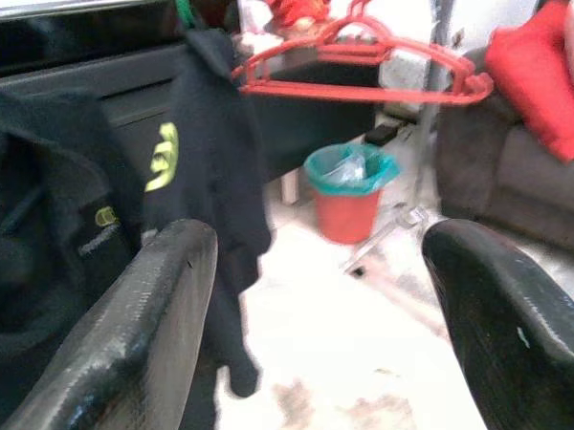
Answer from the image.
Q: Estimate the depth separation of the point at [349, 159] relative to the point at [566, 45]. Report lengths in cm. No need to be exact. Say it as you would aloud.
A: thirty-five centimetres
Q: Find the real distance, not the image one, between the point at [566, 45] and the point at [222, 144]. Report lengths in cm. No need to be exact. Say it as you would aloud.
A: ninety-four centimetres
Q: Tell which is farther away: the point at [308, 295] or the point at [527, 264].
A: the point at [308, 295]
Q: Find the depth of the point at [222, 144]. Report lengths in cm. No need to be exact. Say it as you would aloud.
A: forty-four centimetres
Q: the depth at the point at [477, 311]? Report lengths in cm. No need to be exact. Say it as you would aloud.
A: seven centimetres
Q: Could you estimate how far the point at [353, 333] is from the camera? Report lengths in cm. No need to be exact. Say it as you would aloud.
A: ninety-nine centimetres
Q: Measure the point at [353, 333] to the point at [308, 295], straight line. Report lengths in cm. No need to be exact. Say it as you would aloud.
A: eighteen centimetres
